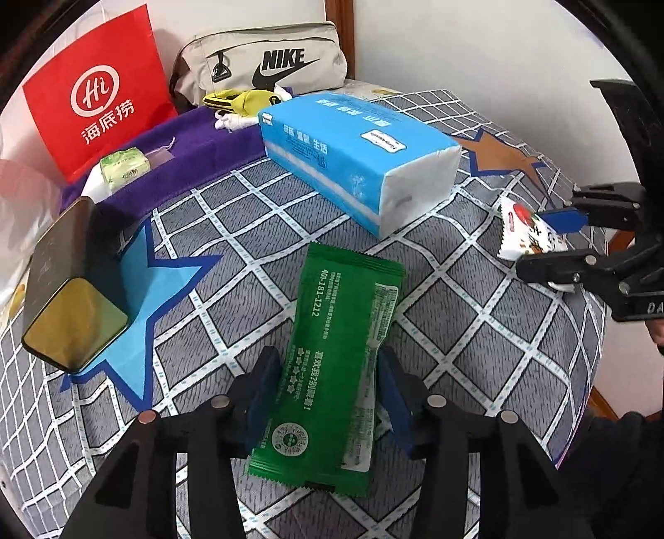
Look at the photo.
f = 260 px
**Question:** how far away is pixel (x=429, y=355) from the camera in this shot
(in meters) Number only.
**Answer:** 0.122

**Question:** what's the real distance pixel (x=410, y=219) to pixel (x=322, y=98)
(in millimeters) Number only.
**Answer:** 135

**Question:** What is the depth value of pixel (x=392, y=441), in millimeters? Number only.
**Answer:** 101

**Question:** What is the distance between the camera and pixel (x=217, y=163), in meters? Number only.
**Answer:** 0.205

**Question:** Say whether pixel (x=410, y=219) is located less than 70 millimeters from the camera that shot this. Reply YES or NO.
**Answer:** NO

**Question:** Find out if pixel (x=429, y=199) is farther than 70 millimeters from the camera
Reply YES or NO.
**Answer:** YES

